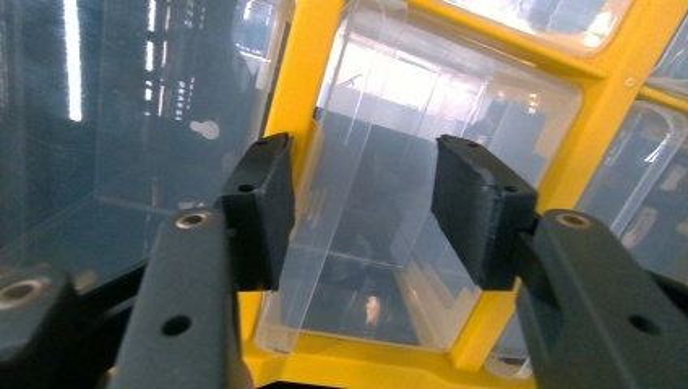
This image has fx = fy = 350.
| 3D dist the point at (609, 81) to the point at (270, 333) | 14 cm |
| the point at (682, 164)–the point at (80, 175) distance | 23 cm |
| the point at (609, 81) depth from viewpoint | 11 cm |
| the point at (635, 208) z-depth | 12 cm |
